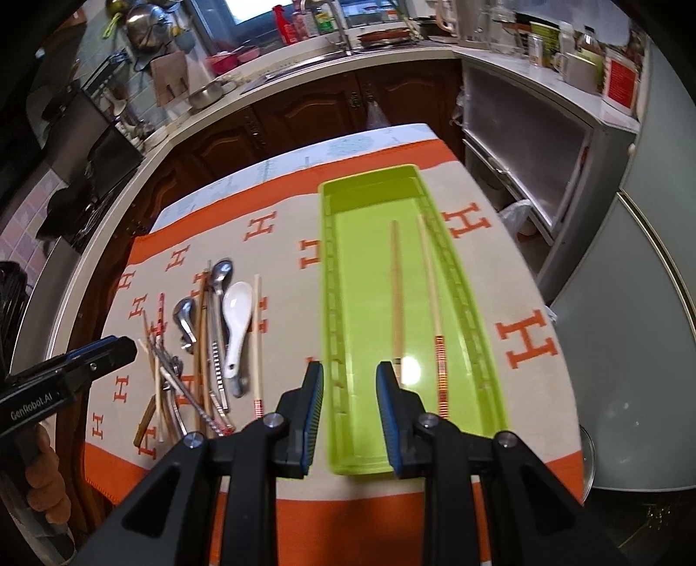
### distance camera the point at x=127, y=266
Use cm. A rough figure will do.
43

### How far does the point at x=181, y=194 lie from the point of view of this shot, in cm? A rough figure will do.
79

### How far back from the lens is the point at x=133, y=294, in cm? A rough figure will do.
38

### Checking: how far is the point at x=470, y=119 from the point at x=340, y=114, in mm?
456

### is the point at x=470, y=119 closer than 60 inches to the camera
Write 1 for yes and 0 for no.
1

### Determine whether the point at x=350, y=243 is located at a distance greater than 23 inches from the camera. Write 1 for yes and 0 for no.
0

